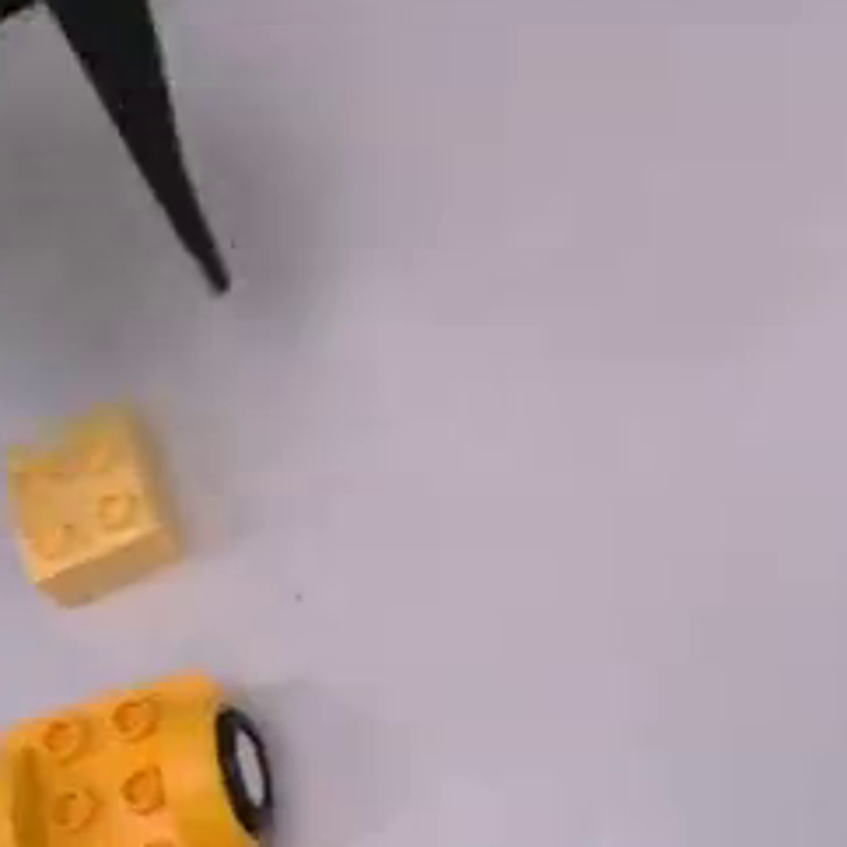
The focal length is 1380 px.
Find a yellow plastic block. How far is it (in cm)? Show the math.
Location: (96, 526)
Endpoints: (59, 432), (120, 585)
Size in pixels = sqrt((120 - 59)**2 + (585 - 432)**2) = 165 px
Real size ~ 4.1 cm
Distance from the camera = focal length * real size / size in pixels = 1380 * 4.1 / 165 = 34.3 cm
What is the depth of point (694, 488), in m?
0.336
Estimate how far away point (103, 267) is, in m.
0.386
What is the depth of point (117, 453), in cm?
33.5
